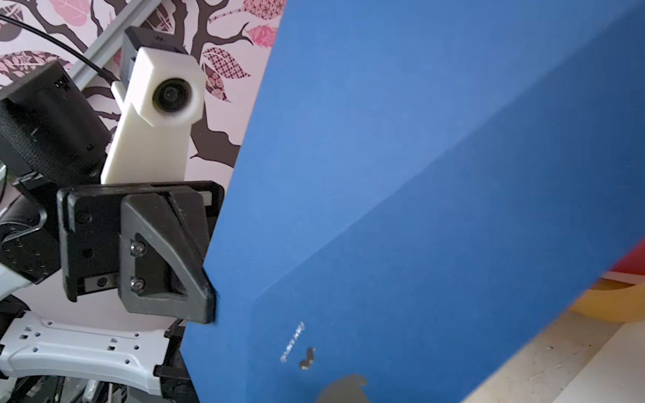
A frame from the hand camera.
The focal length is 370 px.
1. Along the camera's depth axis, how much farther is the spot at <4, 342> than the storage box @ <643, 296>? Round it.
~8 cm
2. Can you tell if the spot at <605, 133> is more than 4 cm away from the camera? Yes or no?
yes
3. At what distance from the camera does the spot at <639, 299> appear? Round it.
~31 cm
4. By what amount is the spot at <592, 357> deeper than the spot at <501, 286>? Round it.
~28 cm
